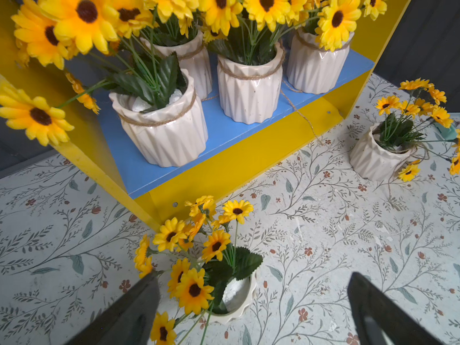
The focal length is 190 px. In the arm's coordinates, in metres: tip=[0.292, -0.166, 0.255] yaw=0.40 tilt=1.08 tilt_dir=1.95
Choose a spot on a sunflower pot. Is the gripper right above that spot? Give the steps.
Sunflower pot: at (167, 132)
Where the gripper would land: (249, 303)
Offset right in the picture ~ -0.086 m
Offset up in the picture ~ 0.133 m
Picture right, in the arm's axes = (cos(yaw), sin(yaw)) = (cos(0.40), sin(0.40)) = (0.921, 0.389)
Picture up, in the arm's axes = (-sin(yaw), cos(yaw)) = (-0.389, 0.921)
Move = offset right * picture right + offset up * picture up = -0.086 * (0.921, 0.389) + 0.133 * (-0.389, 0.921) = (-0.131, 0.089) m
New position = tip + move = (0.292, -0.166) + (-0.131, 0.089) = (0.161, -0.077) m
Distance to move = sqrt((-0.131)**2 + 0.089**2) = 0.158 m
Lined up (within 0.02 m)? 0.158 >= 0.02, so no
